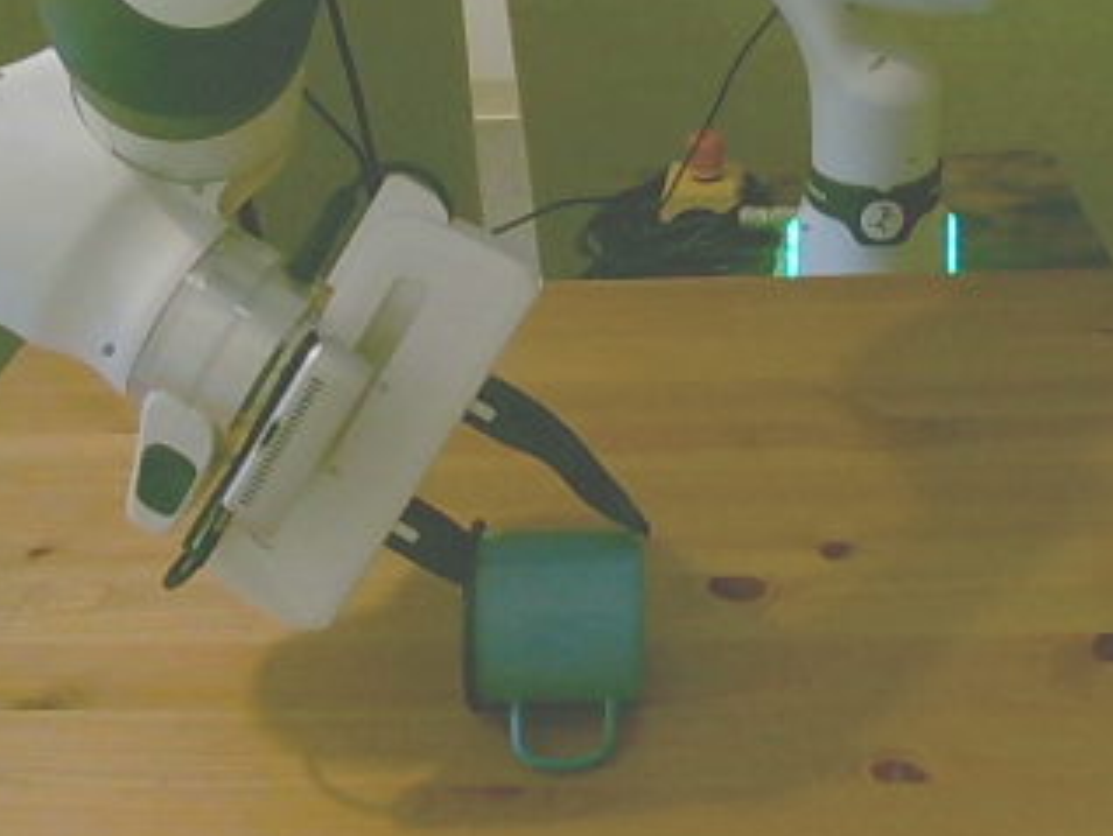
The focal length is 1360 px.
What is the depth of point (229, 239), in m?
0.57
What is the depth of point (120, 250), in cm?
54.9
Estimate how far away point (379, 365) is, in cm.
58.1
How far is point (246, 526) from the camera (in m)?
0.60
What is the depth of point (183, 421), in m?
0.56
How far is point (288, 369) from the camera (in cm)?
57.1
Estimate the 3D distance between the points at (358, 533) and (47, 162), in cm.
19.9
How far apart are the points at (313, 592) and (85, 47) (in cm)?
25.0
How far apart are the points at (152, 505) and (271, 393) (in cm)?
7.3
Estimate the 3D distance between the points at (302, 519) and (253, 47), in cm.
20.8
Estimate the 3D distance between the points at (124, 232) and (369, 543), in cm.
16.8
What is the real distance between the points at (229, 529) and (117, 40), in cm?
21.8
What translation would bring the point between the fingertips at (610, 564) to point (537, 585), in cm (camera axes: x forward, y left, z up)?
-0.8, 3.3, -0.8
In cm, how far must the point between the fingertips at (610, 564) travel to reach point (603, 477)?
4.3
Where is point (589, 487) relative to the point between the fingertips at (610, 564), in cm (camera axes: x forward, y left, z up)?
-2.3, 0.8, 3.7
